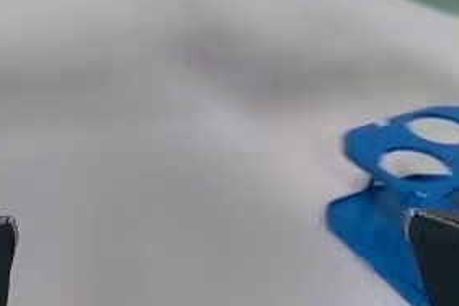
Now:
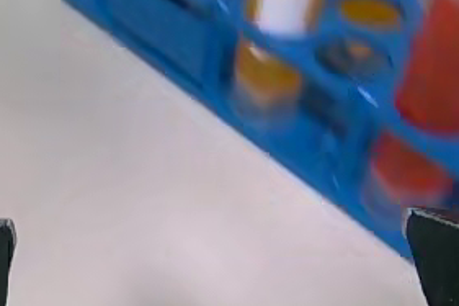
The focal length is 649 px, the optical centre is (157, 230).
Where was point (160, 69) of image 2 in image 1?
out of view
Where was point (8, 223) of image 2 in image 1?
on the gripper
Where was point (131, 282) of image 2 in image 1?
out of view
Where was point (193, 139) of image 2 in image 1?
out of view
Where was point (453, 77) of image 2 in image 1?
out of view
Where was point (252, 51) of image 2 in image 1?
out of view
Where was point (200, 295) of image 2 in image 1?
out of view
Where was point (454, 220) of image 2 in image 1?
on the gripper
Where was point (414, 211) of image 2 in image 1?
on the gripper
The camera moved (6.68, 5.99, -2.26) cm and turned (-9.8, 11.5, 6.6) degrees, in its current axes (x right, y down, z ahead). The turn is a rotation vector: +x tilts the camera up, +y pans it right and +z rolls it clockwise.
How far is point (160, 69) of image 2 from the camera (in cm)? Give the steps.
Same point in image 1: out of view, so can't triangulate
Depth by eye ≈ 28.4 cm
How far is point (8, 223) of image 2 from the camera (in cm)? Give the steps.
Same point in image 1: it moves with the camera, so can't triangulate
Depth by eye ≈ 10.5 cm
